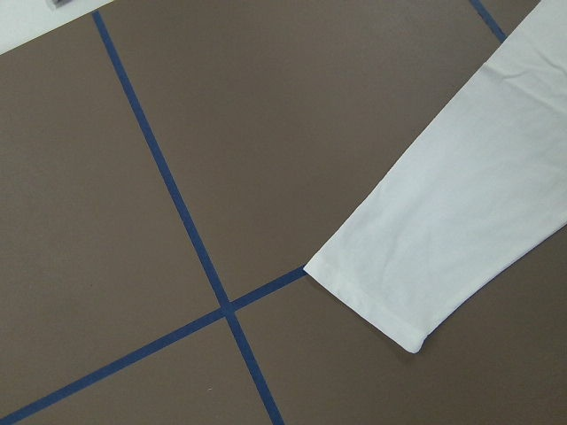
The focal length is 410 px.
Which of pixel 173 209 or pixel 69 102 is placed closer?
pixel 173 209

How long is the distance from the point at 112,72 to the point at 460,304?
0.454m

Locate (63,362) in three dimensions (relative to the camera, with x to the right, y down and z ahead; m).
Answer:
(-0.217, 0.145, 0.404)

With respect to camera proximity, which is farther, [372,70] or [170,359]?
[372,70]

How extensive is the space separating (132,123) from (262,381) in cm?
30.8

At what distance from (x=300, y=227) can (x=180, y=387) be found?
19.2 cm

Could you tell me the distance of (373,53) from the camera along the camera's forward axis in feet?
1.517

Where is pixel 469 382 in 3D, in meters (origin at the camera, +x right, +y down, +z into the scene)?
(0.170, 0.153, 0.376)

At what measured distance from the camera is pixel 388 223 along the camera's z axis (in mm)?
415

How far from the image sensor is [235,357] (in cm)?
39.5

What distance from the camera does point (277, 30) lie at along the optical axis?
18.82 inches

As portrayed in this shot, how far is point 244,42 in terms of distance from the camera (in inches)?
18.78

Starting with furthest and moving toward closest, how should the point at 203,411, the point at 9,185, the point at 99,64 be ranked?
the point at 99,64 > the point at 9,185 > the point at 203,411

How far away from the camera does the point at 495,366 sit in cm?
37.7

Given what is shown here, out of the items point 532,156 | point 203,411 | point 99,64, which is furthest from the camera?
point 99,64

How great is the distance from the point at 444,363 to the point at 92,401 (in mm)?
335

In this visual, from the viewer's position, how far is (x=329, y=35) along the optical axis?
472 mm

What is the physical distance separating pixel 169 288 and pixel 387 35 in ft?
1.198

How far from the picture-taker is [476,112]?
1.435ft

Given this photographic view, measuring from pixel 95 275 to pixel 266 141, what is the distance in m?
0.226

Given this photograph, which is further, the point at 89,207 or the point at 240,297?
the point at 89,207

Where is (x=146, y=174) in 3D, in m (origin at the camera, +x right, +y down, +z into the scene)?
(-0.148, -0.043, 0.445)

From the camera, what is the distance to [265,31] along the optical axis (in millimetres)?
479
